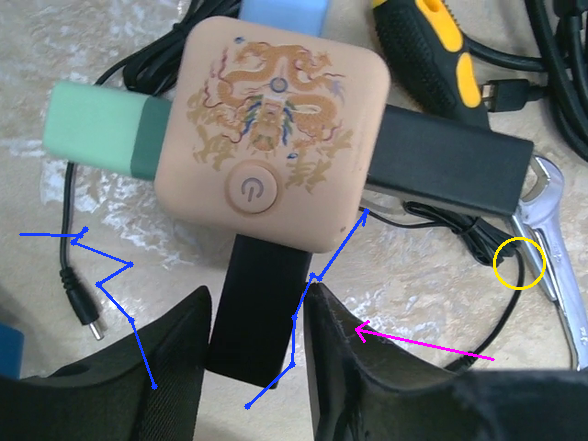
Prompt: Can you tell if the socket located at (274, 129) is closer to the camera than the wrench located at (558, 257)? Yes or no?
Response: yes

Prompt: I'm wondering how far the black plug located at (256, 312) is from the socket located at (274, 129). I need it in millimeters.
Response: 54

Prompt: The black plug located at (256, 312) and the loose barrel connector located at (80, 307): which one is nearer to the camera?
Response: black plug

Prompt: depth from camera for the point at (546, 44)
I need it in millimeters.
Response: 177

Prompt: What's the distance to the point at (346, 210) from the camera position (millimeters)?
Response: 95

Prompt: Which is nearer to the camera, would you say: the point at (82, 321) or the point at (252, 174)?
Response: point at (252, 174)

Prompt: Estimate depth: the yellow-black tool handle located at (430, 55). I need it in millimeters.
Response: 160

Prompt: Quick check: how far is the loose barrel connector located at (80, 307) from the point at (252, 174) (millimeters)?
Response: 126

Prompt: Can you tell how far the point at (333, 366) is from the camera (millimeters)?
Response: 85

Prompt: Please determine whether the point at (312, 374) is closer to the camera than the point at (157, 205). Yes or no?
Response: yes

